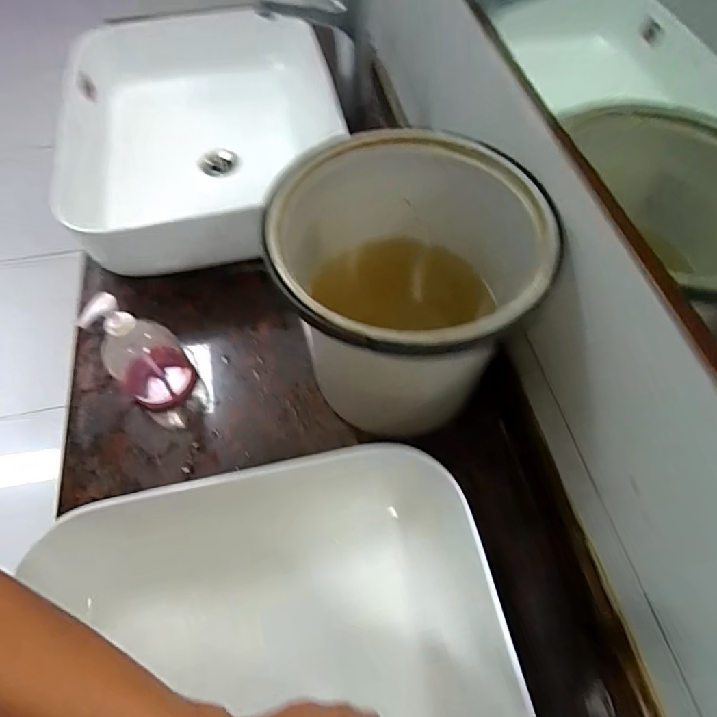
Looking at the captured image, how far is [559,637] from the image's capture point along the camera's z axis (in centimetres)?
44.7

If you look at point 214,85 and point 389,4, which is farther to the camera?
point 214,85

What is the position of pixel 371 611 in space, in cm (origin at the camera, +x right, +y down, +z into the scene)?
(1.3, 24.6, 46.3)

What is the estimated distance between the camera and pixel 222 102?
90.3cm

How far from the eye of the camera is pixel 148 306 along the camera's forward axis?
0.680m

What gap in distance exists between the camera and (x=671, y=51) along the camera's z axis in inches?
37.08

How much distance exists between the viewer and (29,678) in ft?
0.806

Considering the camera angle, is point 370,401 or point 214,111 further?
point 214,111

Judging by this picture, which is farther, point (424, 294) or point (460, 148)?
point (424, 294)

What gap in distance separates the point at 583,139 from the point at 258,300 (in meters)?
0.453

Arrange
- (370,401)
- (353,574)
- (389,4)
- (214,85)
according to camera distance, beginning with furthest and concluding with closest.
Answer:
(214,85)
(389,4)
(370,401)
(353,574)

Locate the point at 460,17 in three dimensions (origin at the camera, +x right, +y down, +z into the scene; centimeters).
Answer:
(17.2, -57.6, 80.5)

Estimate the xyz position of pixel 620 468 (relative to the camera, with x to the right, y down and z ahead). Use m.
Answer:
(0.252, 0.106, 0.459)

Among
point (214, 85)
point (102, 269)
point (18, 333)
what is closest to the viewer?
point (102, 269)

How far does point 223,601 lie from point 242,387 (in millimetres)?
261

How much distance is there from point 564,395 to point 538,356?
4.7 centimetres

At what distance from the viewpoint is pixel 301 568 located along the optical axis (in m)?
0.480

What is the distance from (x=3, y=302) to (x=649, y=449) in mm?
2005

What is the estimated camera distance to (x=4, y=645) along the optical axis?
243 millimetres

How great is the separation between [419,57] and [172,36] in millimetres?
423

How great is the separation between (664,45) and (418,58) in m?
0.509

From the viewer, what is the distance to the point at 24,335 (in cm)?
176.3

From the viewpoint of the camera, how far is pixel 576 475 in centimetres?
48.2
